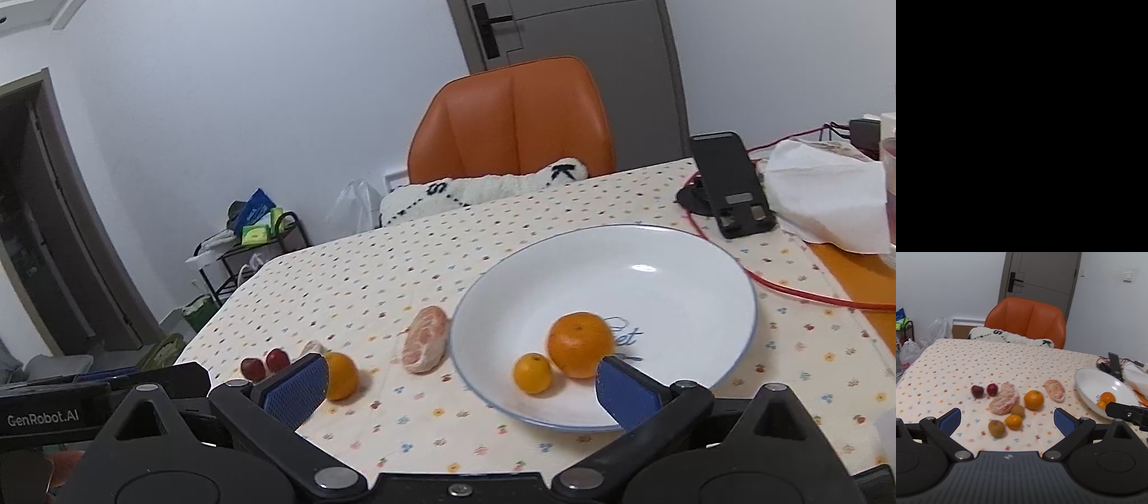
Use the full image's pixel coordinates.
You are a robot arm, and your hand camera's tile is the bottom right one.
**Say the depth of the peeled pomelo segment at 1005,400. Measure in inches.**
10.8 inches.

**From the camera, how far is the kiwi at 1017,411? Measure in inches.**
10.0 inches.

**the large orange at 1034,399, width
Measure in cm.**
3.8 centimeters.

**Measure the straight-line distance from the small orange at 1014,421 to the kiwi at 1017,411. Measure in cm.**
2.4 centimeters.

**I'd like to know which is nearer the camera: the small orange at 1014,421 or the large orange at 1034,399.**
The small orange.

